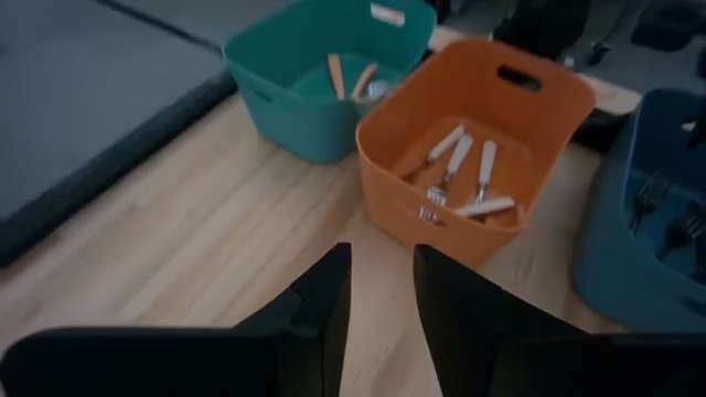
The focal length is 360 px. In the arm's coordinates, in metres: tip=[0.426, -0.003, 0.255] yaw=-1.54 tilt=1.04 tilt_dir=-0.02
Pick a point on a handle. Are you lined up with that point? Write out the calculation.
Handle: at (455, 136)
Going straight down, the gripper lands: below the picture
Offset right in the picture ≈ 0.150 m
Offset up in the picture ≈ 0.339 m
Picture right, in the arm's axes = (cos(yaw), sin(yaw)) = (cos(-1.54), sin(-1.54)) = (0.031, -1.000)
Picture up, in the arm's axes = (-sin(yaw), cos(yaw)) = (1.000, 0.031)
Move = offset right × picture right + offset up × picture up = 0.150 × (0.031, -1.000) + 0.339 × (1.000, 0.031) = (0.344, -0.139) m
Target = tip + move = (0.426, -0.003) + (0.344, -0.139) = (0.770, -0.142) m
Length of the move = √(0.344² + (-0.139)²) = 0.371 m
Lined up (within 0.02 m)? 0.371 ≥ 0.02, so no
